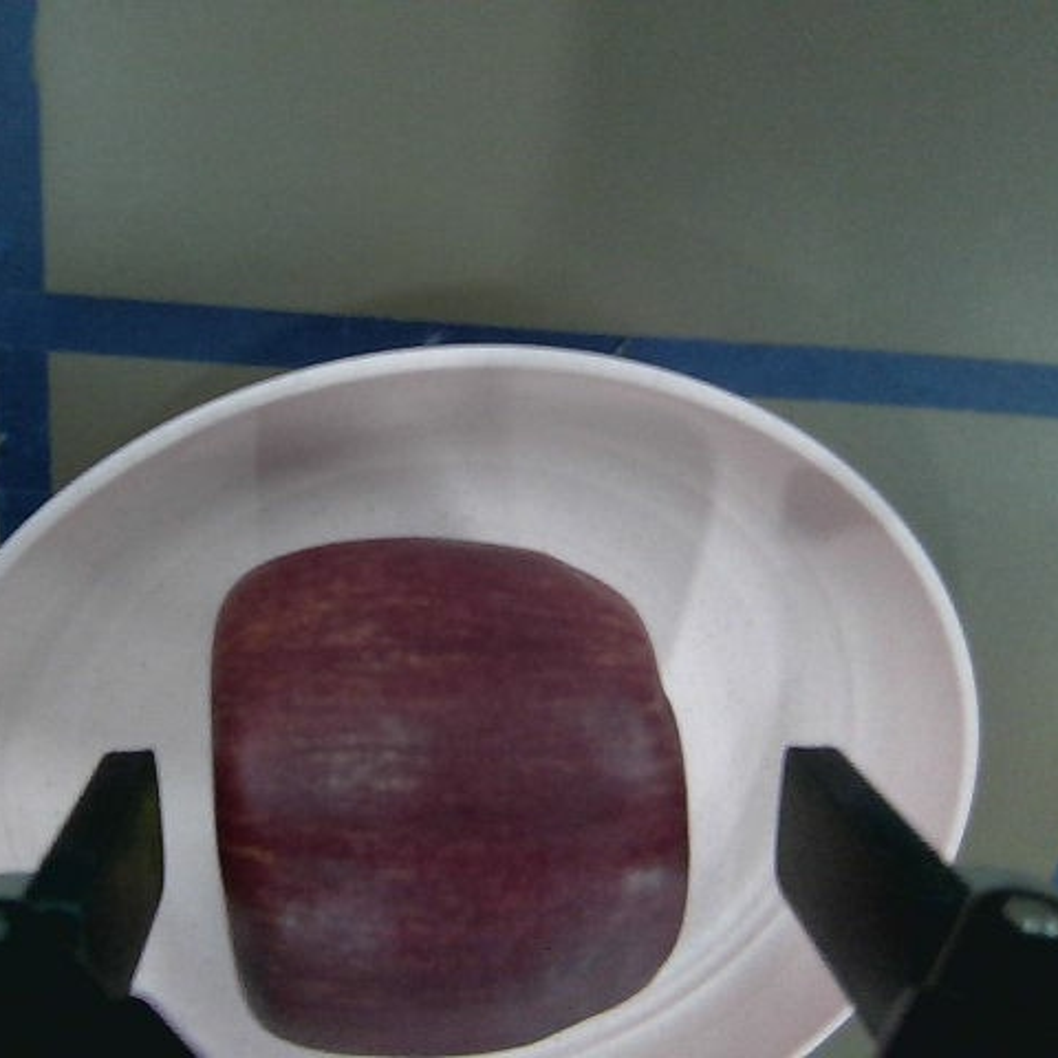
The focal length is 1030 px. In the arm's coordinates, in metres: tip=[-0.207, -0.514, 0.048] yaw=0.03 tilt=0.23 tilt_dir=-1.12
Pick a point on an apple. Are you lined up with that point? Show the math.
Apple: at (450, 803)
Going straight down, the gripper lands at: (466, 776)
Offset right in the picture ≈ -0.006 m
Offset up in the picture ≈ 0.018 m, ignoring height (the point only appears below the landing spot because of the viewpoint)
Picture right, in the arm's axes = (cos(yaw), sin(yaw)) = (cos(0.03), sin(0.03)) = (1.000, 0.030)
Picture up, in the arm's axes = (-sin(yaw), cos(yaw)) = (-0.030, 1.000)
Move = offset right × picture right + offset up × picture up = -0.006 × (1.000, 0.030) + 0.018 × (-0.030, 1.000) = (-0.007, 0.018) m
New position = tip + move = (-0.207, -0.514) + (-0.007, 0.018) = (-0.214, -0.496) m
Distance to move = √((-0.007)² + 0.018²) = 0.019 m
Lined up (within 0.02 m)? 0.019 < 0.02, so yes
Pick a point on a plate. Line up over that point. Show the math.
Plate: at (787, 596)
Going straight down, the gripper lands at: (466, 776)
Offset right in the picture ≈ 0.066 m
Offset up in the picture ≈ 0.008 m
Picture right, in the arm's axes = (cos(yaw), sin(yaw)) = (cos(0.03), sin(0.03)) = (1.000, 0.030)
Picture up, in the arm's axes = (-sin(yaw), cos(yaw)) = (-0.030, 1.000)
Move = offset right × picture right + offset up × picture up = 0.066 × (1.000, 0.030) + 0.008 × (-0.030, 1.000) = (0.066, 0.010) m
New position = tip + move = (-0.207, -0.514) + (0.066, 0.010) = (-0.141, -0.504) m
Distance to move = √(0.066² + 0.010²) = 0.067 m
Lined up before the move (within 0.02 m)? 0.067 ≥ 0.02, so no
